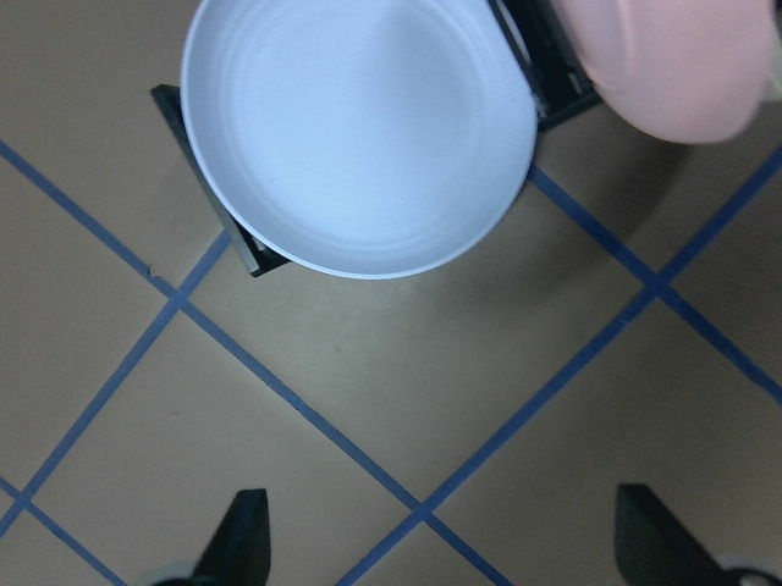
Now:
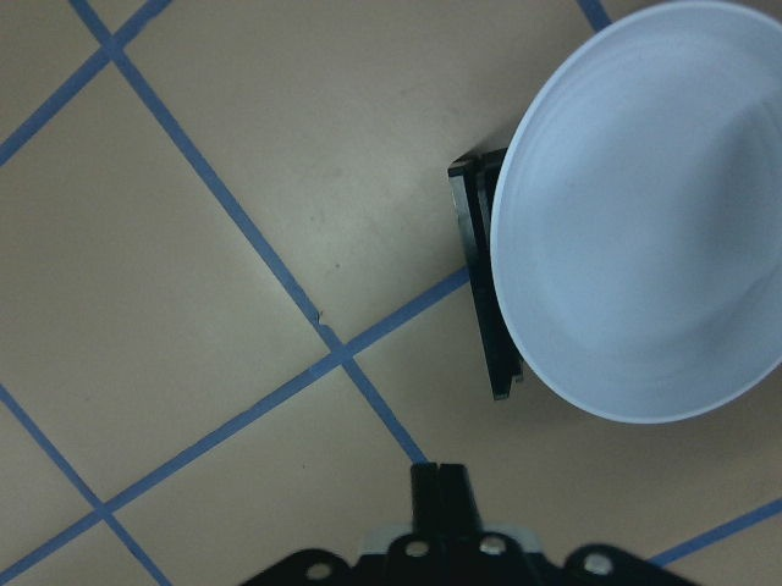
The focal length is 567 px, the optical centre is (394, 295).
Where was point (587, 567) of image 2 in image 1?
on the gripper
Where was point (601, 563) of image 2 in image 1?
on the gripper
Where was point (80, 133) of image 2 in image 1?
out of view
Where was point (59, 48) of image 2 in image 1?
out of view
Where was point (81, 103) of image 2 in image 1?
out of view
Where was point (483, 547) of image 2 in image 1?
on the gripper
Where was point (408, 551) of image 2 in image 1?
on the gripper
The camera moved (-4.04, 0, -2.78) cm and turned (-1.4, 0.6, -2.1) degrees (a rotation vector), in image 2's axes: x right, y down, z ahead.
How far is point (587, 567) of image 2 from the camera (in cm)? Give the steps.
In image 1: it moves with the camera, so can't triangulate
Estimated depth ≈ 10.4 cm
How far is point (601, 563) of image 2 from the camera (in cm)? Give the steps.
In image 1: it moves with the camera, so can't triangulate
Estimated depth ≈ 10.4 cm
